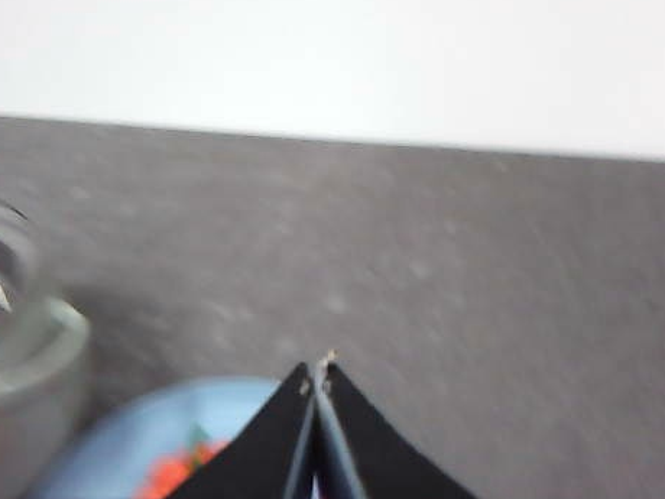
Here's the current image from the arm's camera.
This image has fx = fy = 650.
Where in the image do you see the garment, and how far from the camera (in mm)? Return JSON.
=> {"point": null, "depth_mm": null}
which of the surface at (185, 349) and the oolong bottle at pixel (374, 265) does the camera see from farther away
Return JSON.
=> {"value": null}
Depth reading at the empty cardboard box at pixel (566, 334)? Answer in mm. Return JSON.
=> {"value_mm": null}
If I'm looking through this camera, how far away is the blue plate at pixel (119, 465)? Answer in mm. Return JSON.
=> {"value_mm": 402}
